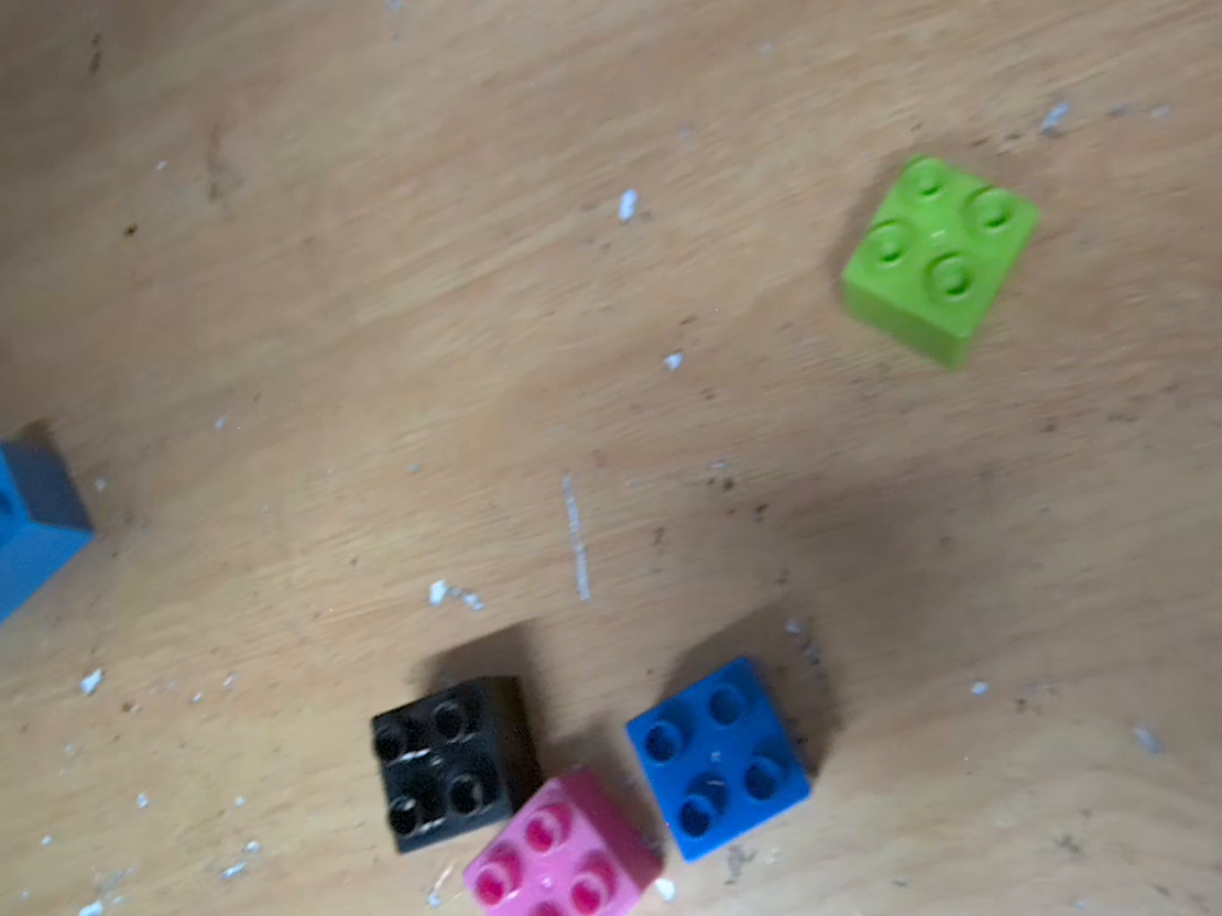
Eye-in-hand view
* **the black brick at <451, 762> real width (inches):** 1.4
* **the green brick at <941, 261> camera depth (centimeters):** 15.9
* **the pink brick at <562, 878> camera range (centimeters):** 16.4
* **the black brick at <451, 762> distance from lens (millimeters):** 174
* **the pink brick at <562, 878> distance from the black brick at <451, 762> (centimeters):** 3.6
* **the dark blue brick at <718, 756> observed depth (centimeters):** 16.0
